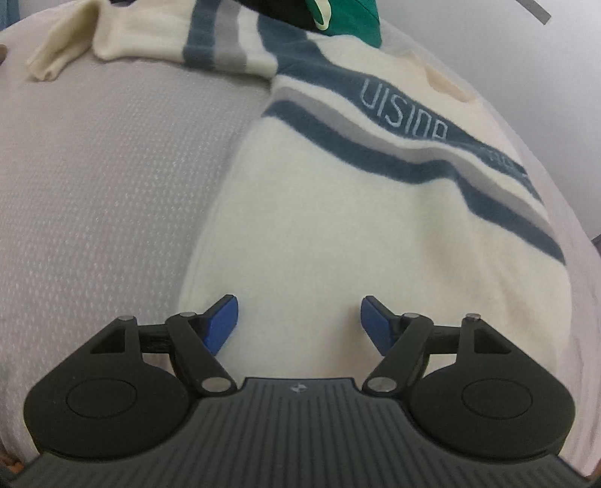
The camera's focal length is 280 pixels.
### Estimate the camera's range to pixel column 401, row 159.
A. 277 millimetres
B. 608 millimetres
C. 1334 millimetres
A. 277 millimetres

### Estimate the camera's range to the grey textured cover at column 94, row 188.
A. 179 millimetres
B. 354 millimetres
A. 179 millimetres

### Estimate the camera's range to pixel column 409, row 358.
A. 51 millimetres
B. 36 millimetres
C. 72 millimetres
C. 72 millimetres

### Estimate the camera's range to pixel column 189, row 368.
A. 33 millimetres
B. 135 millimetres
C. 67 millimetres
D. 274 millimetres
C. 67 millimetres

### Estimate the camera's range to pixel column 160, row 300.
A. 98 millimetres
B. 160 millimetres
B. 160 millimetres

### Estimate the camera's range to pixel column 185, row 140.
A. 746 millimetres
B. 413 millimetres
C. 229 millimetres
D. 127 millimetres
C. 229 millimetres

